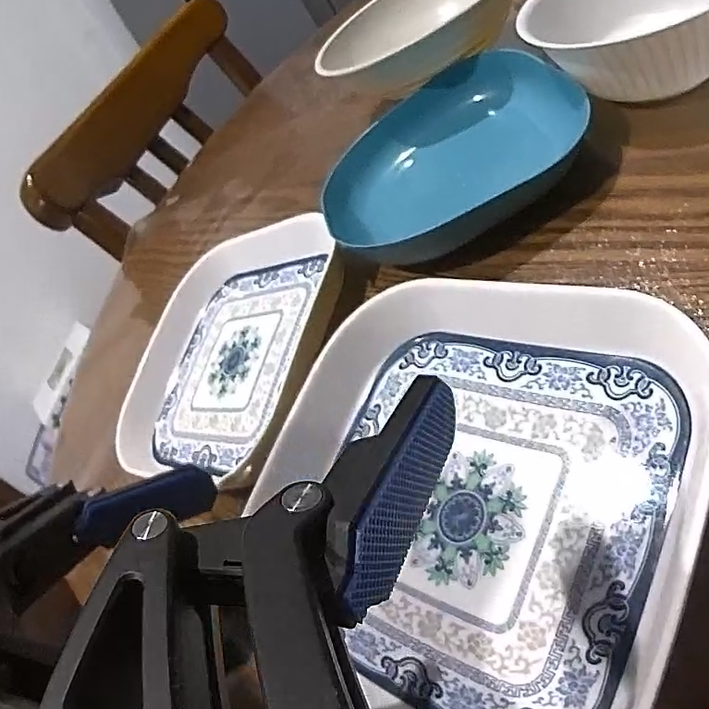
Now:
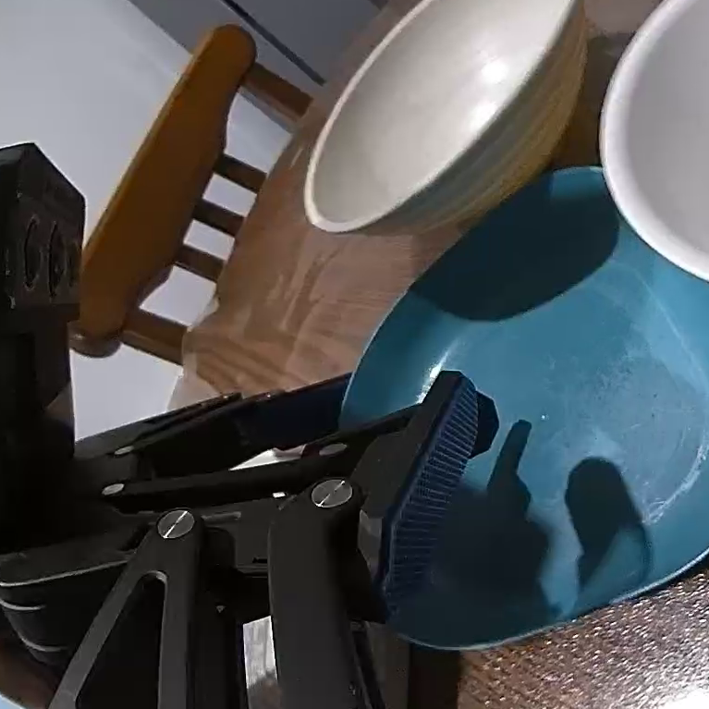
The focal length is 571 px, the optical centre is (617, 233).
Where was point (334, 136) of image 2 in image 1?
[333, 45]
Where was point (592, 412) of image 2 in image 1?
[484, 170]
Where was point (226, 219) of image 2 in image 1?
[173, 157]
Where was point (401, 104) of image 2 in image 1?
[379, 39]
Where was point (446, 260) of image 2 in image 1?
[405, 106]
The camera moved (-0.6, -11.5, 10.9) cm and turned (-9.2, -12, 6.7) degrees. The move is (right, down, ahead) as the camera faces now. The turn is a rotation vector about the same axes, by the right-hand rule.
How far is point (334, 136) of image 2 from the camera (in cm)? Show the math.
Match in image 1: (333, 45)
Lens distortion: too large to triangulate
Depth by eye ≈ 22.9 cm
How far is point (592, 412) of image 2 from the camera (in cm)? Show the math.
Match in image 1: (484, 170)
Lens distortion: small
Corrected for the turn = (484, 170) rotated by (9.2, 12, -6.7) degrees = (592, 87)
Shift in y = 87 - 412 = -325 px
Pixels from centre = 87 - 233 = -146 px
Depth = (focal length · move down - pixels from centre · move ahead) / shift = (571 · (-11.5) - (-146) · 10.9) / (-325) = (-6566.5 - (-1591.4)) / (-325) = -4975.1 / (-325) = 15.3 cm
